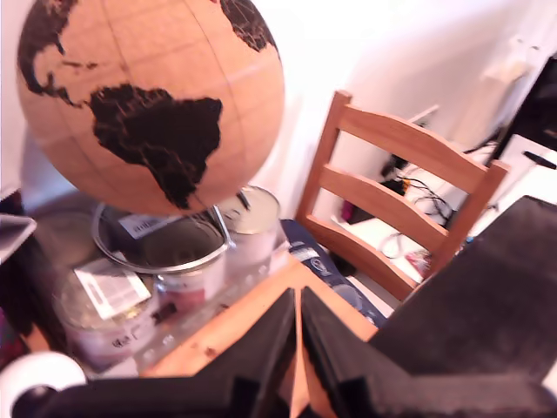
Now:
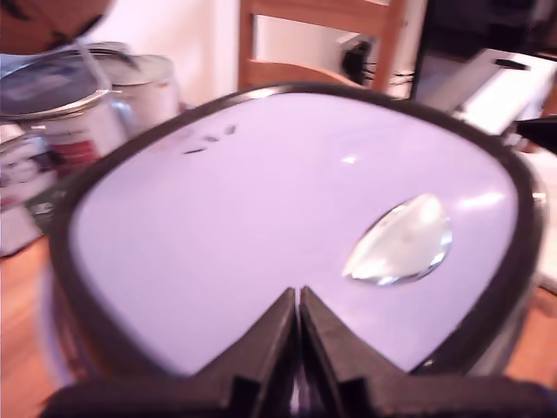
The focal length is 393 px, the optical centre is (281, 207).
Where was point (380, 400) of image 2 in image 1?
on the gripper
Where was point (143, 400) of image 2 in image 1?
on the gripper
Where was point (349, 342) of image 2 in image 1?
on the gripper
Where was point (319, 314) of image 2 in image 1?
on the gripper
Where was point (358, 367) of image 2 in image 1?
on the gripper
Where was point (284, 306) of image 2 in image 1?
on the gripper
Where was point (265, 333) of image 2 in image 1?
on the gripper
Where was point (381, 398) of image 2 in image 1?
on the gripper
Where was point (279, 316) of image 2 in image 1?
on the gripper
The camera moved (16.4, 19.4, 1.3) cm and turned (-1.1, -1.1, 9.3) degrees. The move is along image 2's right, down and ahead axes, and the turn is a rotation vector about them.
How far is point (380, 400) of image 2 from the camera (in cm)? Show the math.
Match in image 1: it moves with the camera, so can't triangulate
Depth ≈ 5.3 cm
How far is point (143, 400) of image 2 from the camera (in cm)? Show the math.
Match in image 1: it moves with the camera, so can't triangulate
Depth ≈ 5.5 cm
